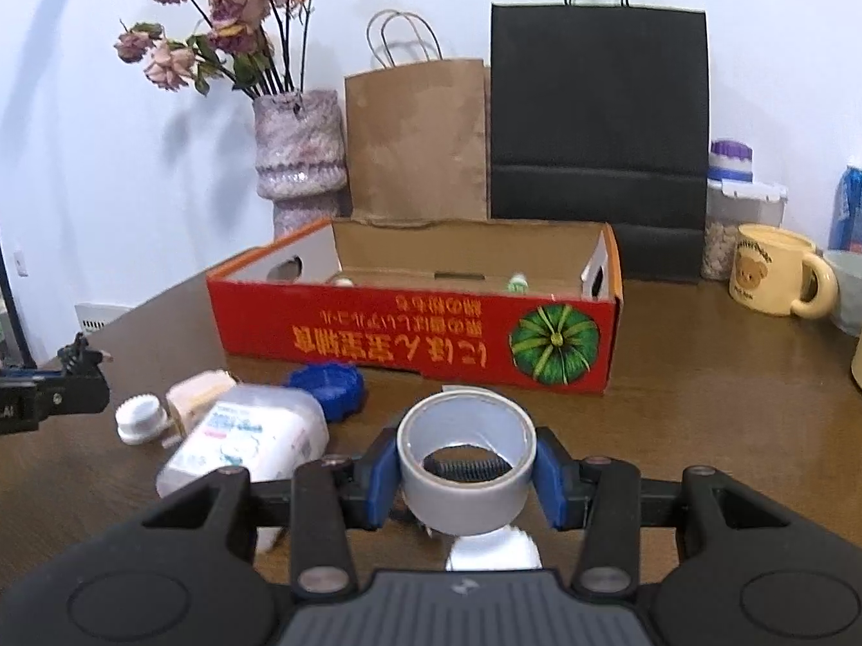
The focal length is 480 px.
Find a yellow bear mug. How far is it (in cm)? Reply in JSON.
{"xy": [778, 264], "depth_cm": 41.5}
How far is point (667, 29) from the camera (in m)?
0.423
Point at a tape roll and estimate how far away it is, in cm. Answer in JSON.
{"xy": [477, 417], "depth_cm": 14.6}
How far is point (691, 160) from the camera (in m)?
0.472
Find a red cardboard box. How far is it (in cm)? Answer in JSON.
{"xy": [427, 304], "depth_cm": 31.7}
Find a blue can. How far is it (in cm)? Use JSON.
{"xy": [857, 208], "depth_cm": 48.3}
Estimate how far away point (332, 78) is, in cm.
64.0
